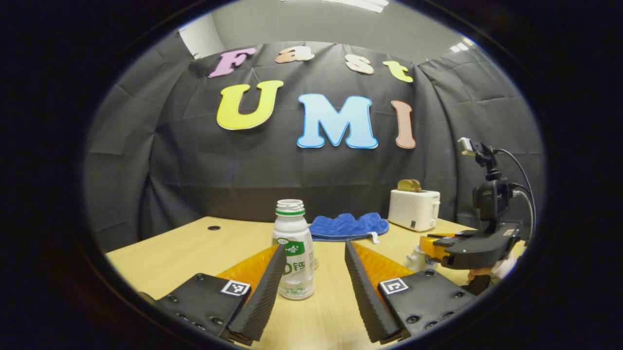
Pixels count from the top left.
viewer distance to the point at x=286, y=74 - 681 millimetres
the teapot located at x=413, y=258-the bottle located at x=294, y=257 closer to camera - The bottle
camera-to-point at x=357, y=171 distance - 670 millimetres
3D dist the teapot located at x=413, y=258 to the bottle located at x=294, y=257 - 236 millimetres
